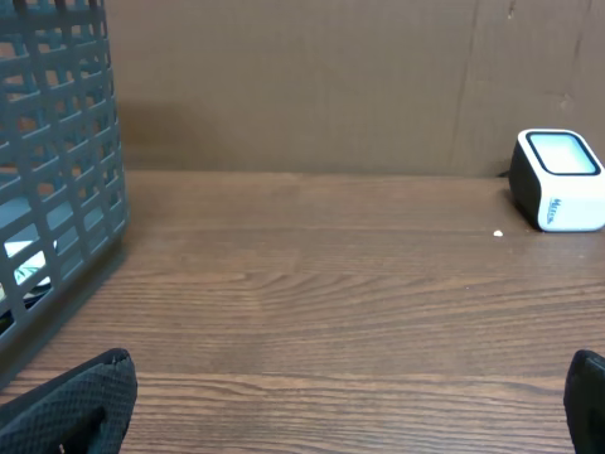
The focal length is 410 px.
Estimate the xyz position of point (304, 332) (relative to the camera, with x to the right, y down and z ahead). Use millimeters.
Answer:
(2, 86, 337)

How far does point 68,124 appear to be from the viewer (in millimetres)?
310

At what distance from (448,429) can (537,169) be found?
33.1cm

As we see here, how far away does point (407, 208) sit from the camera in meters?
0.52

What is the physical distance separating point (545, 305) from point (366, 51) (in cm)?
38.5

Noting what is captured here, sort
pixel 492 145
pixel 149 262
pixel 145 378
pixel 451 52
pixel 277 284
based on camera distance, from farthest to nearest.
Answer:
pixel 492 145, pixel 451 52, pixel 149 262, pixel 277 284, pixel 145 378

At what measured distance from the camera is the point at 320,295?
376 millimetres

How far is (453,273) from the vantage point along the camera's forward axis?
1.305 ft

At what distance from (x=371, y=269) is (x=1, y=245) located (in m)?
0.29

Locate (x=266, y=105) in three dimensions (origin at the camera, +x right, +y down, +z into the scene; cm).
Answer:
(-5.0, -17.3, 59.2)

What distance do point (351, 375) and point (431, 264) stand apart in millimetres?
166

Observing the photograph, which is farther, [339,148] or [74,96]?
[339,148]

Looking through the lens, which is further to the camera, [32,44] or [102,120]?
[102,120]

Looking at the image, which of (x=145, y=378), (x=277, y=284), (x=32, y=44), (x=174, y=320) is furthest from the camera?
(x=277, y=284)

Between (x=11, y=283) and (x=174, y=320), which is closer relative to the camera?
(x=11, y=283)

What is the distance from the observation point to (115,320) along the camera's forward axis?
0.36m

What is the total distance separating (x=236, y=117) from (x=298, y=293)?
32.8 cm

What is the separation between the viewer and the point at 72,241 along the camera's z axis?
0.34 m

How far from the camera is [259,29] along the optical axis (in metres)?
0.54

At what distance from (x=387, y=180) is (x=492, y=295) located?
27.0 centimetres

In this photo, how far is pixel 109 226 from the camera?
1.257ft

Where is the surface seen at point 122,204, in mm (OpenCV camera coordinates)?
(-167, -21, 402)

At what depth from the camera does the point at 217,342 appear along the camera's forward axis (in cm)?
33.2
